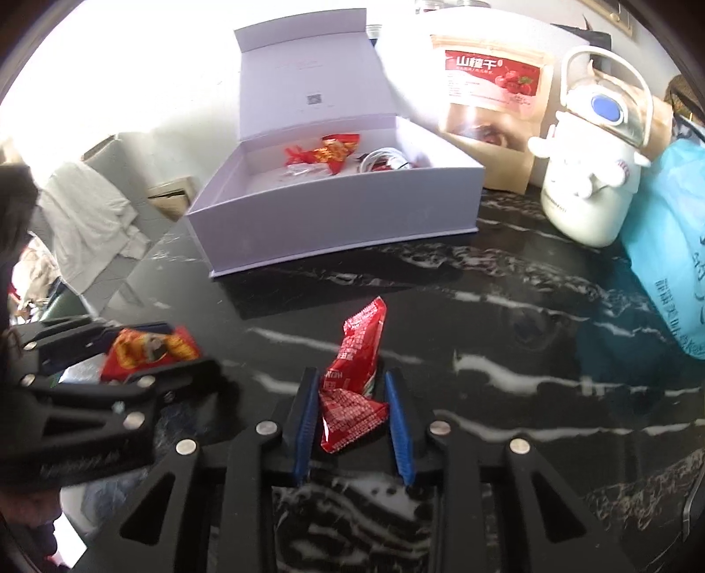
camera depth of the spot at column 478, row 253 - 18.8 cm
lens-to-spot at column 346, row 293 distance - 17.4 cm
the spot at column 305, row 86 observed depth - 29.5 cm
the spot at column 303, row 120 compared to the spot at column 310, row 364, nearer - the spot at column 310, row 364
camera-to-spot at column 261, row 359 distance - 14.7 cm
